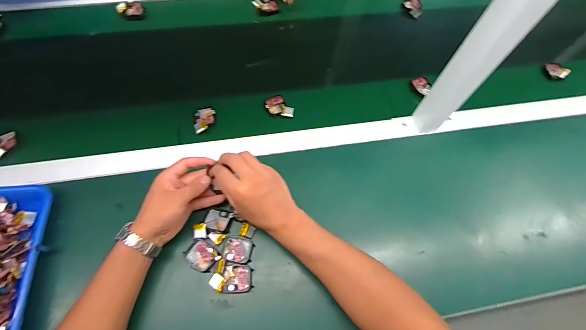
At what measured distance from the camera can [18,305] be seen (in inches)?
14.92

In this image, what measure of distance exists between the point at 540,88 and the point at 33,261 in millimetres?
965

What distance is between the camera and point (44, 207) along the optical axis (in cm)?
43.1

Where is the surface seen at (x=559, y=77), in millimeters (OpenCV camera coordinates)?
(550, -181, 605)

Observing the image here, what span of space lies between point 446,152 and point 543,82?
289 mm

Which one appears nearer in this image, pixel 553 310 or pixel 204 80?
pixel 204 80

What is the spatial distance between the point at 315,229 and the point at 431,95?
0.303 m

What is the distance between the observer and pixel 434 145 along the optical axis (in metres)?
0.569

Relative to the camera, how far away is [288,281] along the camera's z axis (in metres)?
0.431

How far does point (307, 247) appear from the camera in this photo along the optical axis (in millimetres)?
392

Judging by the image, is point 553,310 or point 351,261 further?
point 553,310

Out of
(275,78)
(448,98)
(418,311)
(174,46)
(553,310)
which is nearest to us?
(418,311)

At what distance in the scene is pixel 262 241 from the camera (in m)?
0.452

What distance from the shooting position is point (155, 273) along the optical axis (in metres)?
0.419

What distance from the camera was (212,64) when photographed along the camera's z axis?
3.589 ft

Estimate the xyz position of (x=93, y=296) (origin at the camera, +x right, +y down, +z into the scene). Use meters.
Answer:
(-0.246, 0.162, 0.361)

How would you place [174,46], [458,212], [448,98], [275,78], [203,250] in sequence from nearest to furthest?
[203,250]
[448,98]
[458,212]
[174,46]
[275,78]

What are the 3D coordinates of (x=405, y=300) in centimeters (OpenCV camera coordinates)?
(13.9, 16.7, 36.0)

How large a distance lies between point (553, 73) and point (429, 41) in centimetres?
26.2

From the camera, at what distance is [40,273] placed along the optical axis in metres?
0.405

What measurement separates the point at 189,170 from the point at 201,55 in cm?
74.9

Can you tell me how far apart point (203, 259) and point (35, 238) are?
23.5 cm

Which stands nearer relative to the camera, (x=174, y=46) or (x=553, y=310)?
(x=174, y=46)
